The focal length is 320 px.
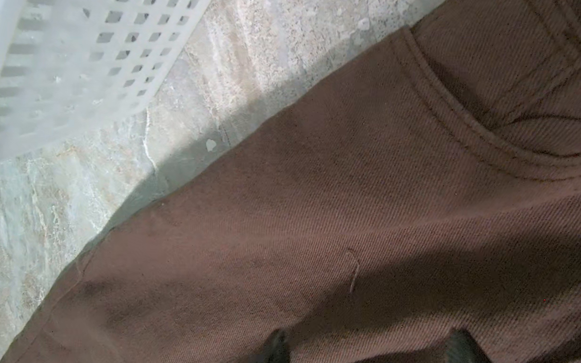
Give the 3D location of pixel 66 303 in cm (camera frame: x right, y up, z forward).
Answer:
(-17.4, -9.1, 31.4)

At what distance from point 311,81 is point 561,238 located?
0.460ft

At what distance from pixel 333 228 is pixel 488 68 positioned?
92 mm

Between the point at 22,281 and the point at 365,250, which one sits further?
the point at 22,281

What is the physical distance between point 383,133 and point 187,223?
121mm

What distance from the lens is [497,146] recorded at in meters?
0.104

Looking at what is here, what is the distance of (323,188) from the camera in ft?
0.479

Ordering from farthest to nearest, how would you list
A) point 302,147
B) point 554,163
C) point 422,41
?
point 302,147 → point 422,41 → point 554,163

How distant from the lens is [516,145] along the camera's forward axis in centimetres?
10.2

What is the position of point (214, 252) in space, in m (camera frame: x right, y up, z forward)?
(-0.042, -0.039, 0.208)

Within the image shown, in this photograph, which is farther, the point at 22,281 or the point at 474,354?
the point at 22,281

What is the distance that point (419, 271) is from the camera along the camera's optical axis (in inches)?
5.88

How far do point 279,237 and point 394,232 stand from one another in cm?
5.9

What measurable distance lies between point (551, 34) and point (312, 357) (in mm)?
175

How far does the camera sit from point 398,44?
125mm

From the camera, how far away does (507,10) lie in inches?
3.76

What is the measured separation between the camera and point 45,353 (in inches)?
14.71

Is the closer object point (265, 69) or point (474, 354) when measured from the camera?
point (474, 354)

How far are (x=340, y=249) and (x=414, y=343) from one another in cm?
5.6

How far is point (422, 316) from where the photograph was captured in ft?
0.469

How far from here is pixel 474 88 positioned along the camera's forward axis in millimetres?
107

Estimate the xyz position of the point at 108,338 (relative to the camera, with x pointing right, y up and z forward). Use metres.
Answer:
(-0.128, -0.107, 0.279)

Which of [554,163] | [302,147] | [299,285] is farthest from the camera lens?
[299,285]
